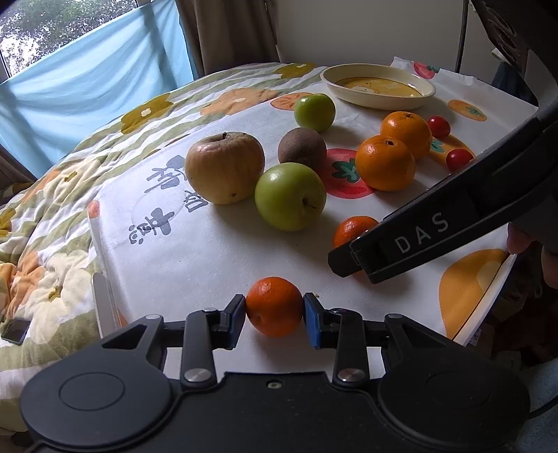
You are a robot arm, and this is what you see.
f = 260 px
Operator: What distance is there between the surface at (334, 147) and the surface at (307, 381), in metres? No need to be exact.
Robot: The distance is about 0.28 m.
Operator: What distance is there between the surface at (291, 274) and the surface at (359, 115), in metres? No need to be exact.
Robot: The distance is about 0.27 m.
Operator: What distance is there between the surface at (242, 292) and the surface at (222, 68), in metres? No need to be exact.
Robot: The distance is about 1.59 m.
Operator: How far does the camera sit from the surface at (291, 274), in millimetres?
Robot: Roughly 192 mm.
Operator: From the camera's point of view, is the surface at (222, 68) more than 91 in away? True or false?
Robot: false
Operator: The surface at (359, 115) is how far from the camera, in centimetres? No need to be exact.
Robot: Approximately 33 cm.
